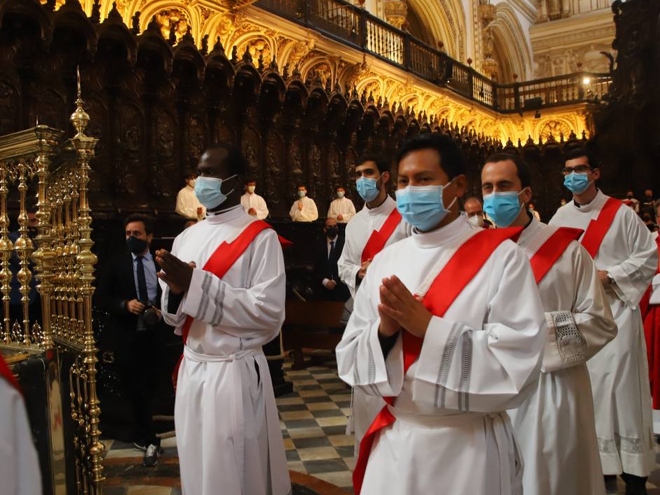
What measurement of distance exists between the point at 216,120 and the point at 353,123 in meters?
4.57

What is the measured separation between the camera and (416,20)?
23.2 metres

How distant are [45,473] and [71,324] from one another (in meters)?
0.75

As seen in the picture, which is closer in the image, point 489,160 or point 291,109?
point 489,160

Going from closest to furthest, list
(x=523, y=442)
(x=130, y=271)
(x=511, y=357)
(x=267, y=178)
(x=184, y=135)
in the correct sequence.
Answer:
1. (x=511, y=357)
2. (x=523, y=442)
3. (x=130, y=271)
4. (x=184, y=135)
5. (x=267, y=178)

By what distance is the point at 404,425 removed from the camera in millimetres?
2048

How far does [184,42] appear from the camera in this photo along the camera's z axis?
10325mm

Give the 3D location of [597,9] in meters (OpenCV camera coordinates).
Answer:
(12.15, -10.83, 29.35)

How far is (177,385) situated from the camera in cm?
323

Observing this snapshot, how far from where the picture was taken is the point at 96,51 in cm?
922

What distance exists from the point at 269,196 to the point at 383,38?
22.0 feet

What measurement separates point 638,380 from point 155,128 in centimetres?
841

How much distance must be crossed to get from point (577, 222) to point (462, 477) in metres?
3.01

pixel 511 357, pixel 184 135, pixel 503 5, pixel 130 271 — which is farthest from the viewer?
pixel 503 5

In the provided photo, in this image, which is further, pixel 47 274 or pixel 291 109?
pixel 291 109

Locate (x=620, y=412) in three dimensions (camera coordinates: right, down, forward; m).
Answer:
(1.77, 1.01, 3.97)

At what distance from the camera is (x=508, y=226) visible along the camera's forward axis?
10.6 feet

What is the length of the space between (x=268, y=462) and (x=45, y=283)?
1401 mm

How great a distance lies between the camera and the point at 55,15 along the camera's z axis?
8.57 metres

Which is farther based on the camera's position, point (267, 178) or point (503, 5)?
point (503, 5)

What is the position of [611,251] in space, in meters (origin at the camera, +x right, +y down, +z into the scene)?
(1.87, 0.03, 4.33)

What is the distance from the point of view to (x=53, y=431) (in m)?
3.02

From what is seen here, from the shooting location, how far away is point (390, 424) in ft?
6.86
